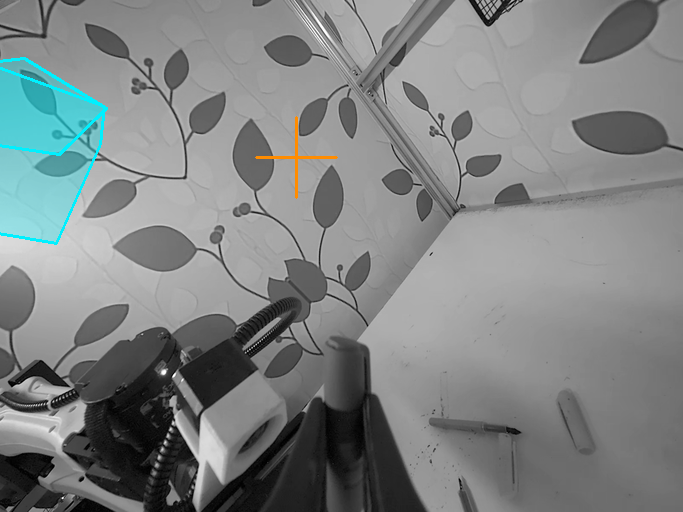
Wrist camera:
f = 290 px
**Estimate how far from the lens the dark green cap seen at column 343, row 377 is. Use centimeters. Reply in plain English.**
Approximately 8.7cm.

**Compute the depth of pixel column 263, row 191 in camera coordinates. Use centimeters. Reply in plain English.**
Approximately 70.5cm.

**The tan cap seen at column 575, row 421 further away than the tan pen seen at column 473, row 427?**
no

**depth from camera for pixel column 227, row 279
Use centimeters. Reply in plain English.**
69.0cm, roughly.

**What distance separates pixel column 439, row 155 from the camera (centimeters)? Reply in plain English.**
About 75.1cm from the camera.

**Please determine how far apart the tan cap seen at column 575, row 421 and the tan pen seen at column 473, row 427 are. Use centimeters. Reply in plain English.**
It's about 11.0cm.

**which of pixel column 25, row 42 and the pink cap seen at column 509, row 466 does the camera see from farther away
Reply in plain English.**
It would be pixel column 25, row 42.

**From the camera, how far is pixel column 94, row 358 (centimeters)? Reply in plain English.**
That's 61.5cm.

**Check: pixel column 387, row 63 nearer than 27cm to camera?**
no

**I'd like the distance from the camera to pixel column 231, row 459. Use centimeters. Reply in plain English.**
It's about 11.9cm away.

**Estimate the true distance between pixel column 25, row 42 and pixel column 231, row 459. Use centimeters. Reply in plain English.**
They're about 83.9cm apart.

